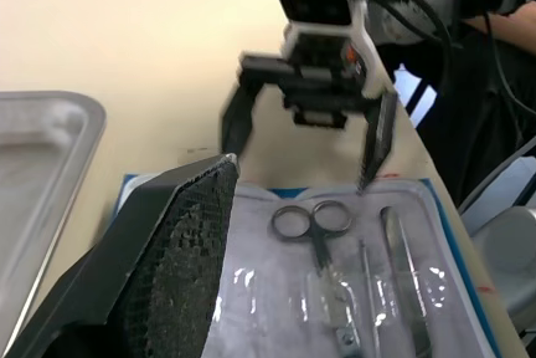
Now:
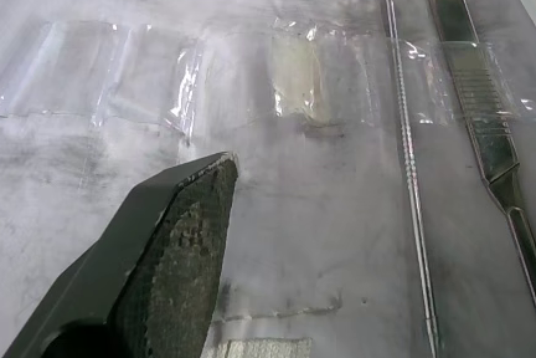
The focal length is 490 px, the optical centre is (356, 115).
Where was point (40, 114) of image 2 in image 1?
hidden
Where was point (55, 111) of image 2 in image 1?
hidden
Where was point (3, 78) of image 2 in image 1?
hidden
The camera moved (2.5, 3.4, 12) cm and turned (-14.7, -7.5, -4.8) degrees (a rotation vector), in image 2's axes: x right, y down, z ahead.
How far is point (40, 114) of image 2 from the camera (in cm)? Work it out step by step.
Same point in image 1: hidden, so can't triangulate
Estimated depth ≈ 11.4 cm
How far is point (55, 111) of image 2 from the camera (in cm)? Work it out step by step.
Same point in image 1: hidden, so can't triangulate
Estimated depth ≈ 11.5 cm
